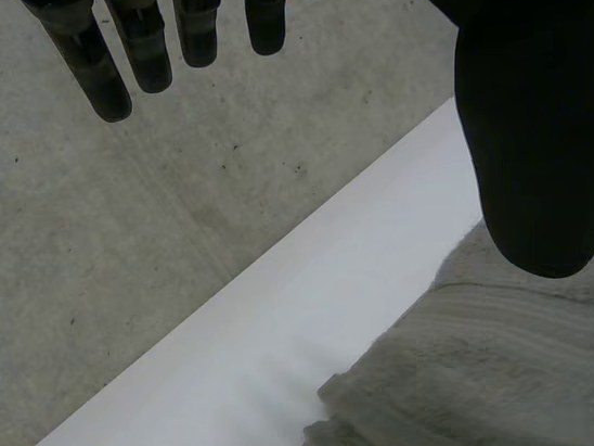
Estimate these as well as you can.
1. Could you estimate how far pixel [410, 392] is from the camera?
24.4 centimeters
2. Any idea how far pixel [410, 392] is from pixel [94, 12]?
64.3 centimeters
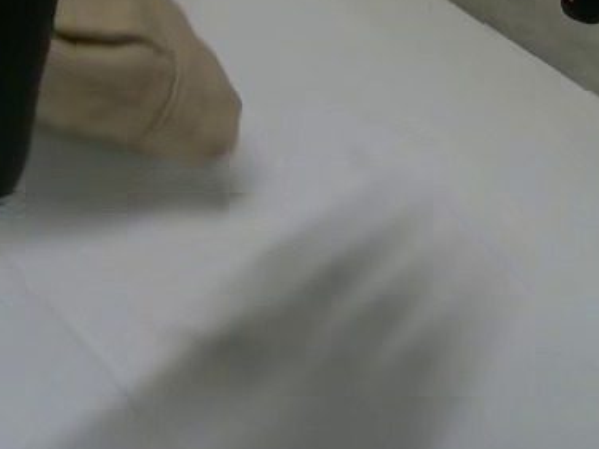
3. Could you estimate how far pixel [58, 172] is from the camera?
27.2 centimeters
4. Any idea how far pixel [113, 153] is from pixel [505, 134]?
28.5 centimeters
